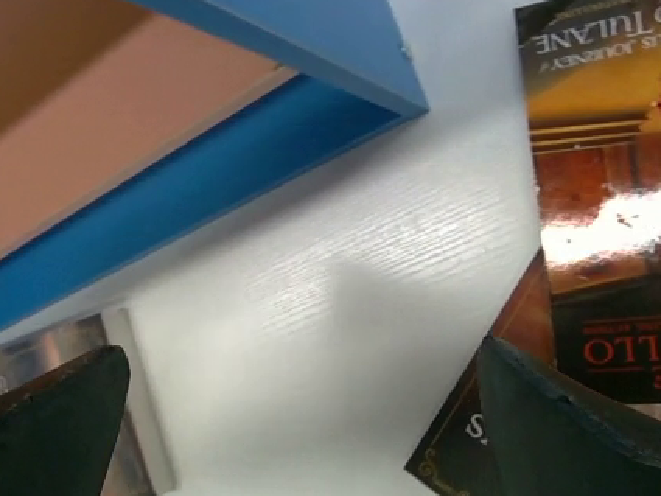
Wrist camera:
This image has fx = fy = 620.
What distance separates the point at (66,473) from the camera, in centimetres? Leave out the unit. 11.1
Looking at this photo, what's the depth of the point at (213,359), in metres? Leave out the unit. 0.440
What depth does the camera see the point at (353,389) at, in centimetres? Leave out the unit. 38.9
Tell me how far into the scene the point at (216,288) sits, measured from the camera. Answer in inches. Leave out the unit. 17.1
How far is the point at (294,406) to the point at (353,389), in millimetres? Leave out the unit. 48
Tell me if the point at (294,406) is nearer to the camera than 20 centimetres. No
